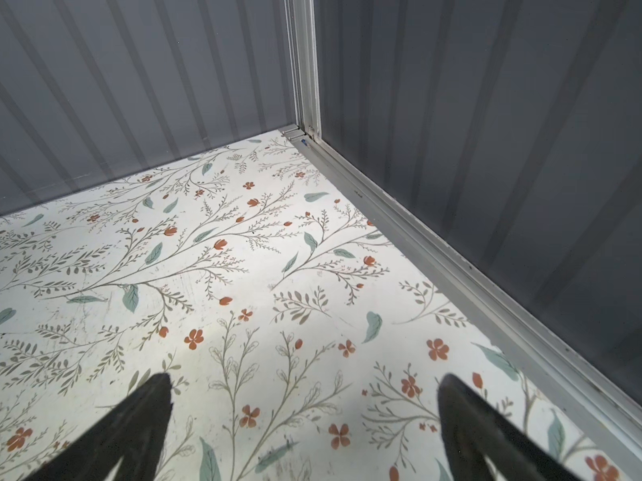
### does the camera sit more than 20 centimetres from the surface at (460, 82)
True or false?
true

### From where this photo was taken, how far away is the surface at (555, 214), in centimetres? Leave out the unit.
22.5

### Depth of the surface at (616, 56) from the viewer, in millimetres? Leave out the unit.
164

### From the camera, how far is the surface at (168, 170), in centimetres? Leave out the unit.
41.6

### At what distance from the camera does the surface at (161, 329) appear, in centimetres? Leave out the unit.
23.4

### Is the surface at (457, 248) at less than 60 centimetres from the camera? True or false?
true

